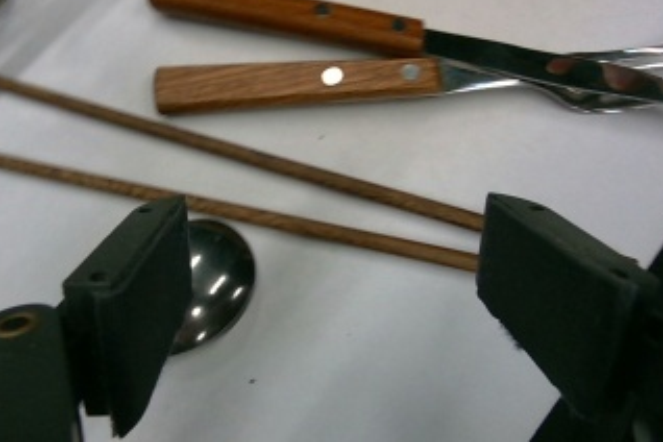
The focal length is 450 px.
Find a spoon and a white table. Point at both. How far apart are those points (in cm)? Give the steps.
Spoon: at (213, 280), depth ~ 15.0 cm
White table: at (359, 357), depth ~ 15.1 cm
Difference in the image plane ~ 5.5 cm
Depth difference = 15.1 - 15.0 = 0.1 cm
Total distance = sqrt(difference in the image plane**2 + depth difference**2) = sqrt(5.5**2 + 0.1**2) = 5.5 cm
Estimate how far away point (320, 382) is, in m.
0.15
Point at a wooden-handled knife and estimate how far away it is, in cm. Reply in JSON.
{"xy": [297, 11], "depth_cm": 15.8}
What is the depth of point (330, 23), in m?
0.16
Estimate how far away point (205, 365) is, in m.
0.15
